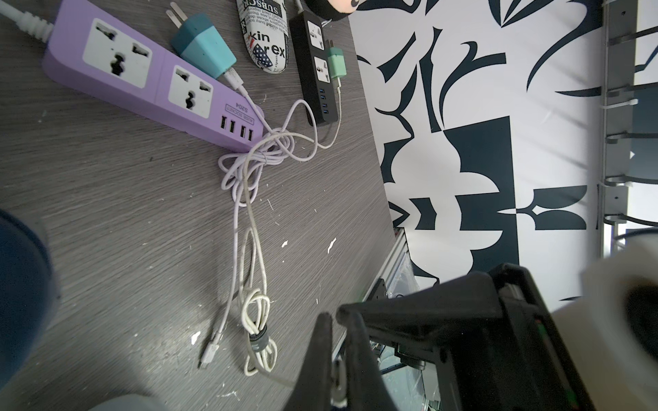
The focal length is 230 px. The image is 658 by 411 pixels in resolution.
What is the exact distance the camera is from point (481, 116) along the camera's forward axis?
0.532 meters

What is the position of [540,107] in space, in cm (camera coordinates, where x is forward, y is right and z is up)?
(47.9, 42.9, 17.7)

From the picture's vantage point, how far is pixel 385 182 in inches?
27.70

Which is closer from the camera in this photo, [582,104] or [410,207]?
[582,104]

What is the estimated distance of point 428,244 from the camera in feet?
2.304

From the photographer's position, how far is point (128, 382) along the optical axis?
0.593 feet

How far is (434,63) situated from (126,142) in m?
0.594

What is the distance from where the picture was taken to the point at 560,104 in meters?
0.463

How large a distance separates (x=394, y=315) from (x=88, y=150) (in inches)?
9.36

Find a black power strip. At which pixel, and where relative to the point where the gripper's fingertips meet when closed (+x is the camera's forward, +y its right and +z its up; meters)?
(317, 67), offset (0.277, -0.028, 0.248)

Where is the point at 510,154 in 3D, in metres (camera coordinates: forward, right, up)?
(0.530, 0.404, 0.093)

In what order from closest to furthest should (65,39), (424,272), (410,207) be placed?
1. (65,39)
2. (410,207)
3. (424,272)

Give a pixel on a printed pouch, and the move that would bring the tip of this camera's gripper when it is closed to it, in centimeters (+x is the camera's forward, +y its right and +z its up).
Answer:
(264, 35), offset (18.5, -8.6, 23.6)

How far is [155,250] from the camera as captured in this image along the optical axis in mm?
201

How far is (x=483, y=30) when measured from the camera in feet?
1.580

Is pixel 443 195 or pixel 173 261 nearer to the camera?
pixel 173 261

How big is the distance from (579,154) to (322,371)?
2.194 feet

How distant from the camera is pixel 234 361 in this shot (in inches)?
9.94

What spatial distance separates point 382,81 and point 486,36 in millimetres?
232
